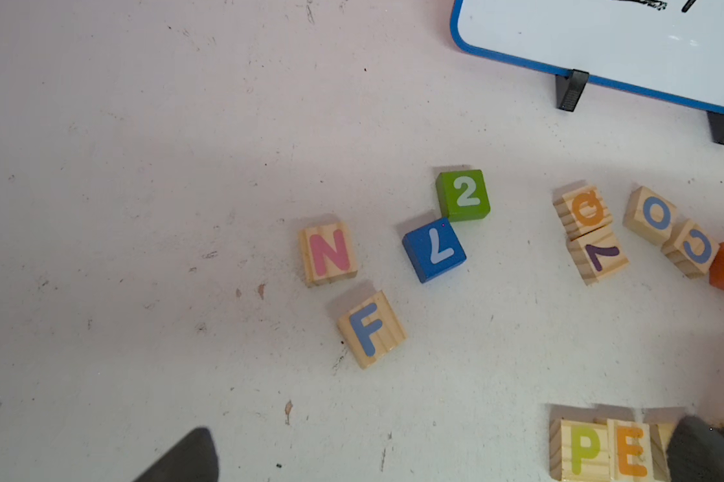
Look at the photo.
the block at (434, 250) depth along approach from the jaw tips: 16.4 cm
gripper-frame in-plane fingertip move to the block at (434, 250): 0.6 cm right and 5.4 cm down
